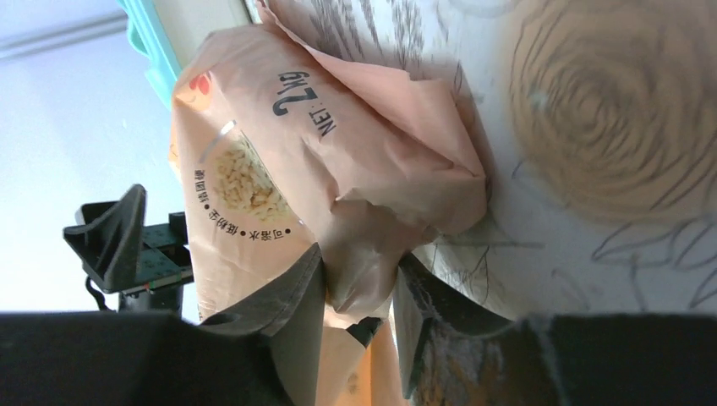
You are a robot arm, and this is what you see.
estimated depth of the spot at pixel (483, 251) ... 12 cm
the spot at pixel (348, 36) rearward offset from the spot at pixel (333, 97) ... 3 cm
the spot at pixel (55, 60) camera distance ... 71 cm
the spot at pixel (205, 35) depth value ... 36 cm
the spot at pixel (307, 205) distance from lens ... 12 cm
the spot at pixel (524, 197) ↔ the spot at pixel (348, 36) distance ... 11 cm
the spot at pixel (524, 197) range from camera ... 9 cm
Distance (the spot at pixel (55, 60), the spot at pixel (307, 205)) ... 88 cm
